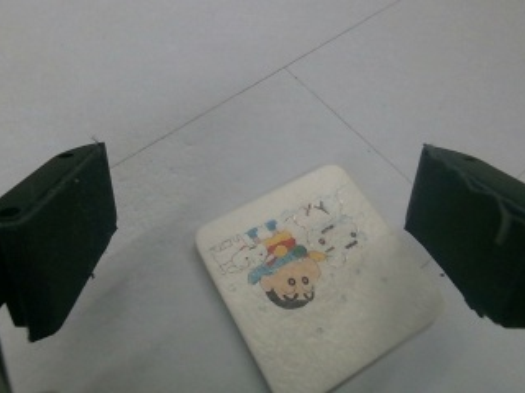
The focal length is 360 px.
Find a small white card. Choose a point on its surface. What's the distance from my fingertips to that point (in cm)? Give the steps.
Where the fingertips would meet: at (253, 181), depth ≈ 10.8 cm
Small white card: at (330, 295), depth ≈ 10.7 cm
Ahead = object depth − fingertip depth = 10.7 − 10.8 = -0.1 cm
Right of the fingertips ≈ 2.3 cm
Down from the fingertips ≈ 3.4 cm
Total distance = √(ahead² + right² + down²) = √((-0.1)² + 2.3² + 3.4²) = 4.1 cm
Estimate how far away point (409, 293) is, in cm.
10.8
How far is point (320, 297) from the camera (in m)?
0.107
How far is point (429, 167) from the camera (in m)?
0.086
